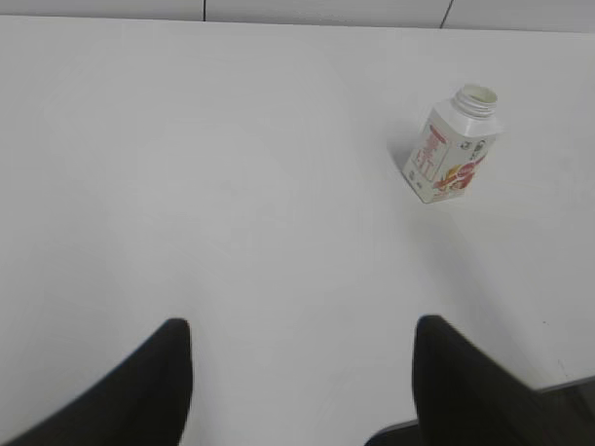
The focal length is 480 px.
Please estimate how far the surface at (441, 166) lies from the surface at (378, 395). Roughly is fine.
Somewhere around 8in.
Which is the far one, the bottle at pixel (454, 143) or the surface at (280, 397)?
It's the bottle at pixel (454, 143).
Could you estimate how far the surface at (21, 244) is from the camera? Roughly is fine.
It's 15in away.
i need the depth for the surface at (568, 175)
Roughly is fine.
20in, roughly.
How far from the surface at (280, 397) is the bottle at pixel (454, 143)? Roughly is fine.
My estimate is 10in.
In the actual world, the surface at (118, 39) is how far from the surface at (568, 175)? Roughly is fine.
They're about 21in apart.
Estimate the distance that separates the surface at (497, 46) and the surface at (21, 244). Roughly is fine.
I'd say 25in.
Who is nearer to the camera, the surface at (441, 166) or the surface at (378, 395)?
The nearer one is the surface at (378, 395).
